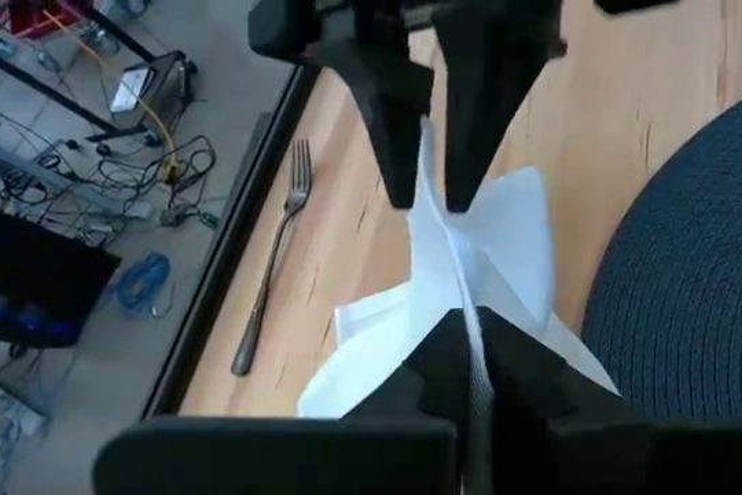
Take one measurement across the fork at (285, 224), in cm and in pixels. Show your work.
Physical size: about 20.8 cm
Edges: (244, 374), (308, 144)
Apparent size = sqrt((308 - 244)^2 + (374 - 144)^2) = 239 px
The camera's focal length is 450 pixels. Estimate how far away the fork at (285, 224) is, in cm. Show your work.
Depth = focal length * physical size / apparent size = 450 * 20.8 / 239 = 39.2 cm
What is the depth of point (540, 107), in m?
0.31
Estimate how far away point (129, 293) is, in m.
1.94
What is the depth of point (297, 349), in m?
0.33
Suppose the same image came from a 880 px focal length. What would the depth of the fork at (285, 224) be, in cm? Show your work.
Depth = focal length * physical size / apparent size = 880 * 20.8 / 239 = 76.6 cm
